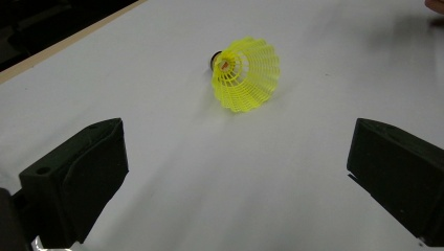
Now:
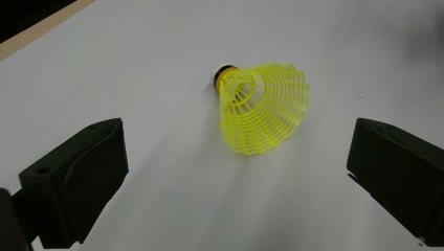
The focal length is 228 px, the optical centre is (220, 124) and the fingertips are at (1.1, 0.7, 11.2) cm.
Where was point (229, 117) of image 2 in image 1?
[221, 87]
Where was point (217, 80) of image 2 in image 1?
[212, 62]
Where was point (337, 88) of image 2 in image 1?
[309, 69]
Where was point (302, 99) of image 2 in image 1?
[275, 70]
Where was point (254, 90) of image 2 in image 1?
[242, 69]
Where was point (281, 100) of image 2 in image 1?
[261, 74]
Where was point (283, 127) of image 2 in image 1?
[262, 93]
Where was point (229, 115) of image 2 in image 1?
[221, 86]
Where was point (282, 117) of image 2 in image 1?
[262, 87]
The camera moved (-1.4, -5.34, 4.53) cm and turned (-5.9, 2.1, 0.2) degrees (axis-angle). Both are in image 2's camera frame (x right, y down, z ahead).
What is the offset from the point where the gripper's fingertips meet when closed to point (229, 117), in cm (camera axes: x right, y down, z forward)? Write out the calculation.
In image 1: (221, 87)
Lens distortion: small
Without the rotation = (221, 87) rotated by (5.9, -2.1, -0.2) degrees = (212, 62)
Parallax in y = 62 - 117 = -55 px
Pixels from centre = 62 - 124 = -62 px
Depth = (focal length * move down - pixels from centre * move ahead) / parallax = (228 * (-5.34) - (-62) * 4.53) / (-55) = (-1217.52 - (-280.86)) / (-55) = -936.66 / (-55) = 17.0 cm
Right of the camera = (x - centre x) * depth / focal length = (229 - 220) * 17.0 / 228 = 0.7 cm
Down from the camera = (y - centre y) * depth / focal length = (117 - 124) * 17.0 / 228 = -0.5 cm
Offset = (right, down, depth) - fingertips = (0.7, -0.5, 17.0) - (1.1, 0.7, 11.2) = (-0.4, -1.2, 5.8) cm
Between the fingers? no
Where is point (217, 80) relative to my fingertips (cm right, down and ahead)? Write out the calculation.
In image 1: (212, 62)
Lens distortion: small
Without the rotation = (212, 62) rotated by (5.9, -2.1, -0.2) degrees = (203, 36)
Parallax in y = 36 - 80 = -44 px
Pixels from centre = 36 - 124 = -88 px
Depth = (focal length * move down - pixels from centre * move ahead) / parallax = (228 * (-5.34) - (-88) * 4.53) / (-44) = (-1217.52 - (-398.64)) / (-44) = -818.88 / (-44) = 18.6 cm
Right of the camera = (x - centre x) * depth / focal length = (217 - 220) * 18.6 / 228 = -0.2 cm
Down from the camera = (y - centre y) * depth / focal length = (80 - 124) * 18.6 / 228 = -3.6 cm
Offset = (right, down, depth) - fingertips = (-0.2, -3.6, 18.6) - (1.1, 0.7, 11.2) = (-1.3, -4.3, 7.4) cm
Between the fingers? no
